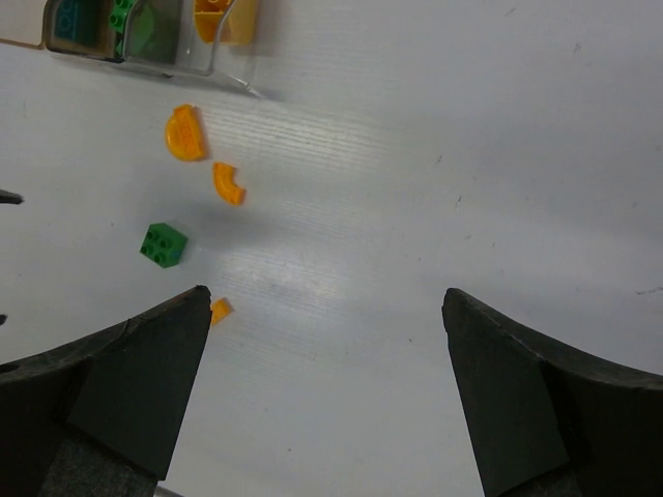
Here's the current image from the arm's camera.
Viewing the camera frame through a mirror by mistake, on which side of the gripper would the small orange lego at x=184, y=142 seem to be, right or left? right
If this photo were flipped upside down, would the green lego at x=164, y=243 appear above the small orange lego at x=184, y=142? yes
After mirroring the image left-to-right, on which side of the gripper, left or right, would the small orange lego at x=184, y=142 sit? right
